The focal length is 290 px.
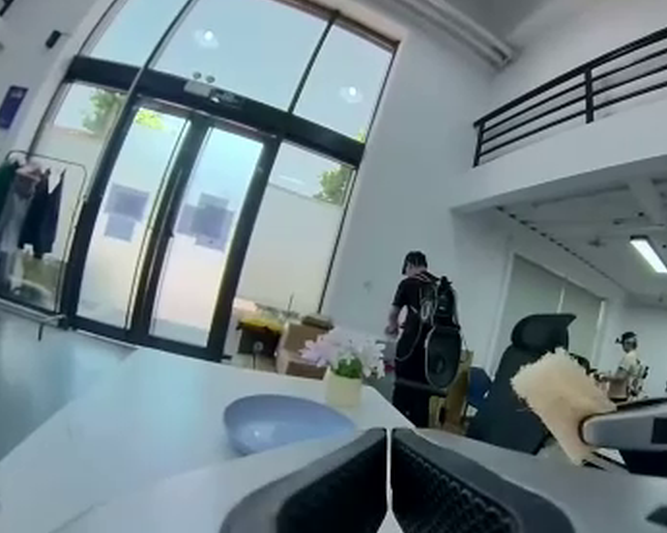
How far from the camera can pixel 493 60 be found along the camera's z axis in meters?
3.330

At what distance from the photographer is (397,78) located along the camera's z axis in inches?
126.04

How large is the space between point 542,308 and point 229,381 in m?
4.608

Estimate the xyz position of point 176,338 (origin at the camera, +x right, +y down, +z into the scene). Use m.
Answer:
(-1.588, 0.702, 2.790)

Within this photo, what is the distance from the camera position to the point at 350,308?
114.84 inches

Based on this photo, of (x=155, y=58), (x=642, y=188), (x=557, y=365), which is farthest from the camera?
(x=155, y=58)

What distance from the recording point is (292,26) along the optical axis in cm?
313.4

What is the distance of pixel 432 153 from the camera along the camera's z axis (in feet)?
10.586

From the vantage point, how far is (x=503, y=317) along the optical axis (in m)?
3.518

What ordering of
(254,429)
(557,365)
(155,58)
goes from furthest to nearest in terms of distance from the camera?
(155,58) > (254,429) > (557,365)

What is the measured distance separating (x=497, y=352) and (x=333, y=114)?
368.5 centimetres

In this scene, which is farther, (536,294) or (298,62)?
(536,294)

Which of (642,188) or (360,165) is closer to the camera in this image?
(642,188)

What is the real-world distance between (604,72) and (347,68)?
2857 millimetres

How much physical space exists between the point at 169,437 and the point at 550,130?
142.20 inches

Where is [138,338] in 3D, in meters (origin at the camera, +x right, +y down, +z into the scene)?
(-1.955, 0.682, 2.663)

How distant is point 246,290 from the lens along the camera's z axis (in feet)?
9.783

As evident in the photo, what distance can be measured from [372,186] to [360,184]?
0.128 meters

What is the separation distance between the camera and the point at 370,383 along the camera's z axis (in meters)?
2.211

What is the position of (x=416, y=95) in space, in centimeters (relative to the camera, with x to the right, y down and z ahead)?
(95.6, -213.2, 323.7)

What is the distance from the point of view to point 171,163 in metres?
2.784

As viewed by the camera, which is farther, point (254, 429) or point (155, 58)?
point (155, 58)

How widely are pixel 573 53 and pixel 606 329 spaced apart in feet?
16.228
